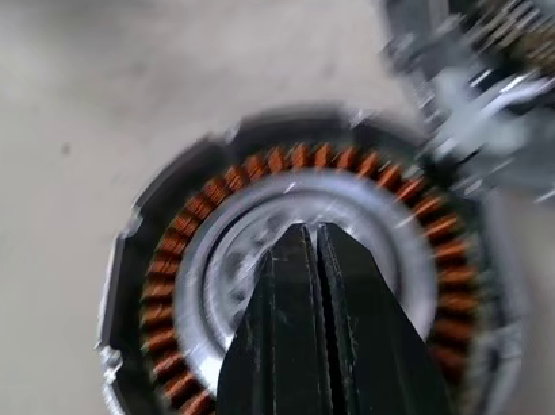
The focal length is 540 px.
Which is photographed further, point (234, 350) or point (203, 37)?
point (203, 37)

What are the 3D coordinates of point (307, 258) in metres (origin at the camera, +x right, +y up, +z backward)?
(0.005, -0.008, -0.090)

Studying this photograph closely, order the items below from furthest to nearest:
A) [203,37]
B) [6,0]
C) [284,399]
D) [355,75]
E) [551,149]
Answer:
[6,0]
[203,37]
[355,75]
[551,149]
[284,399]

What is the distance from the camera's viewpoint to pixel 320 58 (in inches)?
7.27

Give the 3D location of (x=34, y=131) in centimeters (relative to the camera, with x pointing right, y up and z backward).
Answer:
(-9.4, 2.9, -20.0)

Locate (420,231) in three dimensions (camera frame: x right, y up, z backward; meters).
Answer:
(0.031, -0.005, -0.118)

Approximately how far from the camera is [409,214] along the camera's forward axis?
0.393ft

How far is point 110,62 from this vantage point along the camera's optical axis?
0.211 m

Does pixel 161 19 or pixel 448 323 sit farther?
pixel 161 19

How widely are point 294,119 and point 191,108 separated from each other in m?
0.062

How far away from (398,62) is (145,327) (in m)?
0.083

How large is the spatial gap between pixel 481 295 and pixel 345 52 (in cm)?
10.4

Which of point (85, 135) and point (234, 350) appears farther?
point (85, 135)

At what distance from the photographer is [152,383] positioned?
0.116 m

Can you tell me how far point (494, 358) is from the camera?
4.13 inches

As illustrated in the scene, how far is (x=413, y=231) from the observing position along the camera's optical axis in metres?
0.117

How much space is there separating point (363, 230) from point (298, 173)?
22mm

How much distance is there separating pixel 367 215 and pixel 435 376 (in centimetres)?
5.8

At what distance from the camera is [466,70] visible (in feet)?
0.356

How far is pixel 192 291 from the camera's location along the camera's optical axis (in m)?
0.123

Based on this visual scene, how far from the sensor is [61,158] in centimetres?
18.9

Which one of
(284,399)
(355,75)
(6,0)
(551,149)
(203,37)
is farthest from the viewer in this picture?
(6,0)

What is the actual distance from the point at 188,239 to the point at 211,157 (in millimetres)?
23
